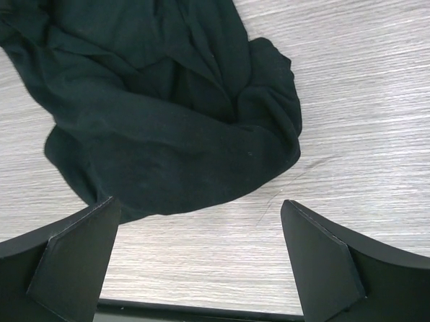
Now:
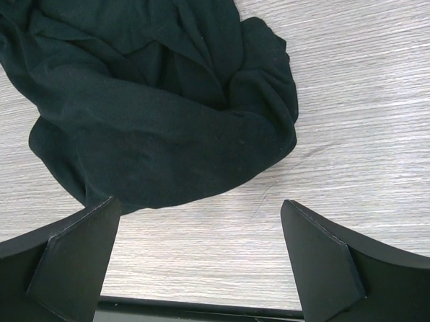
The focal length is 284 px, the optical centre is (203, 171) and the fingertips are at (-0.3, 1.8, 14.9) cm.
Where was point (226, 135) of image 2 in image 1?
[235, 147]
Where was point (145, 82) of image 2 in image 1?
[158, 96]
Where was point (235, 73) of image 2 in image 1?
[243, 89]
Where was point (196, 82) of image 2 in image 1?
[207, 97]
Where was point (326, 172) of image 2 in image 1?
[328, 183]
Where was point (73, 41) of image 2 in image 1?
[90, 56]
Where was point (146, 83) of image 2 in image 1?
[159, 97]
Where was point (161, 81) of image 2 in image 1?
[173, 96]
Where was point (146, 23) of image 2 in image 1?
[159, 40]
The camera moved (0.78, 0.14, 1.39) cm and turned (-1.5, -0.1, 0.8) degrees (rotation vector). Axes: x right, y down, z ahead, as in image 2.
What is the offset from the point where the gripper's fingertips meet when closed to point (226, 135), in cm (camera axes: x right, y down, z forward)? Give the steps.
Match in image 1: (235, 147)
Lens distortion: small
Corrected for the turn = (235, 147) rotated by (1.5, 0.1, -0.8) degrees = (235, 139)
Parallax in x = 235 − 226 = 9 px, too small to triangulate
Estimated depth ≈ 20.2 cm
Right of the camera = (x − centre x) × depth / focal length = (226 − 203) × 20.2 / 284 = 1.6 cm
Down from the camera = (y − centre y) × depth / focal length = (135 − 171) × 20.2 / 284 = -2.6 cm
From the fingertips = (right, down, depth) − fingertips = (1.6, -2.6, 20.2) − (-0.3, 1.8, 14.9) = (1.9, -4.4, 5.3) cm
Between the fingers? no
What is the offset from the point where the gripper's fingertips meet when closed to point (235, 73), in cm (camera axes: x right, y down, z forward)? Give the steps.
Match in image 1: (243, 89)
Lens distortion: small
Corrected for the turn = (243, 89) rotated by (1.5, 0.1, -0.8) degrees = (243, 80)
Parallax in x = 243 − 235 = 8 px, too small to triangulate
Estimated depth ≈ 22.8 cm
Right of the camera = (x − centre x) × depth / focal length = (235 − 203) × 22.8 / 284 = 2.6 cm
Down from the camera = (y − centre y) × depth / focal length = (73 − 171) × 22.8 / 284 = -7.9 cm
From the fingertips = (right, down, depth) − fingertips = (2.6, -7.9, 22.8) − (-0.3, 1.8, 14.9) = (2.9, -9.7, 7.9) cm
Between the fingers? no
